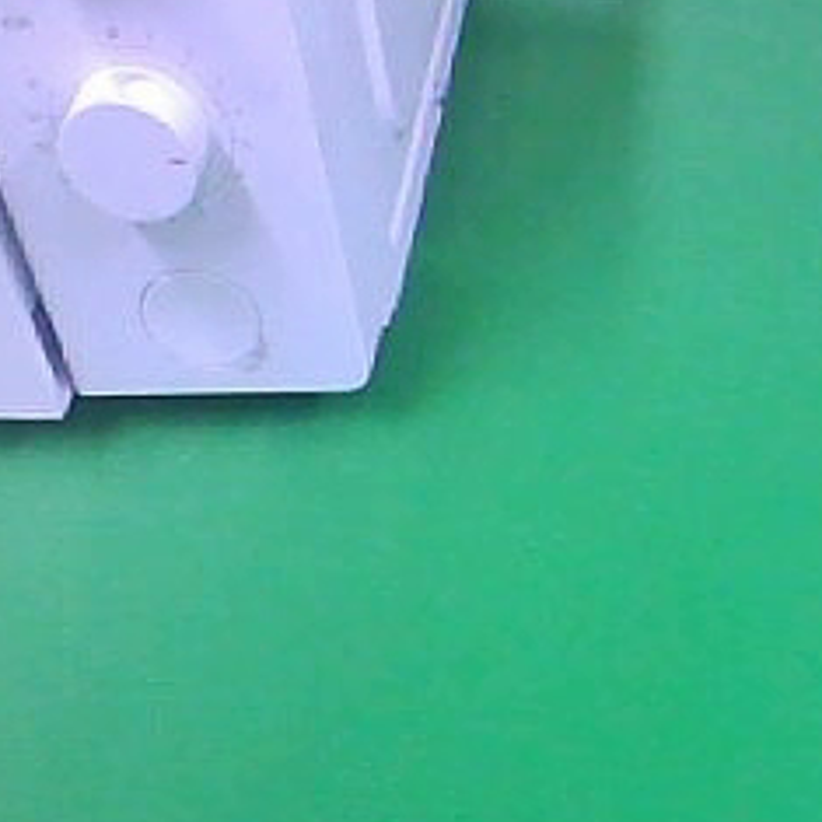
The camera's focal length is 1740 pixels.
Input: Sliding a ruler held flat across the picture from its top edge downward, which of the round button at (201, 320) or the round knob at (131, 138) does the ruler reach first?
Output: the round knob
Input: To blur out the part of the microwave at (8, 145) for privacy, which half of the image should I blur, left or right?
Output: left
